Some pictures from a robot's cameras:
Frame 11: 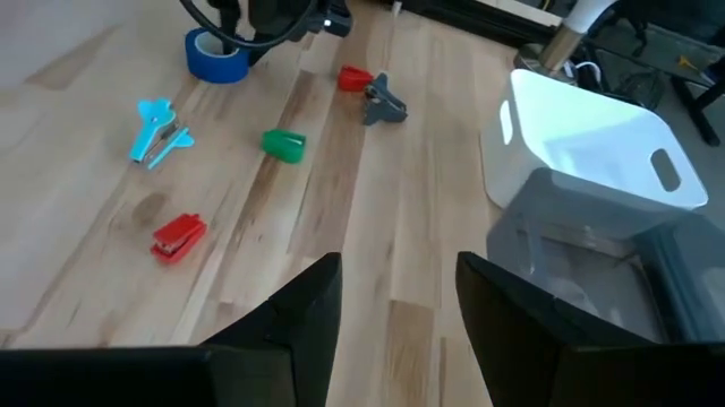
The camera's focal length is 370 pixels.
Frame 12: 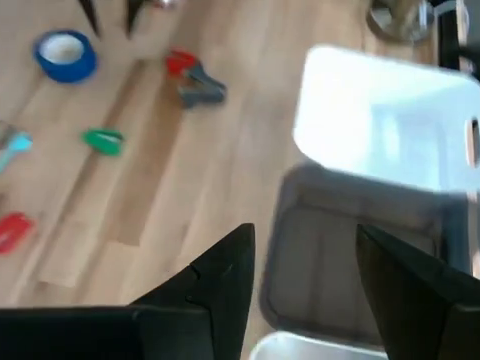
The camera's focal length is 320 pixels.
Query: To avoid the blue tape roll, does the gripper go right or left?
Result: Right.
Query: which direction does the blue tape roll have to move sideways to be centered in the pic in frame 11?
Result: Right.
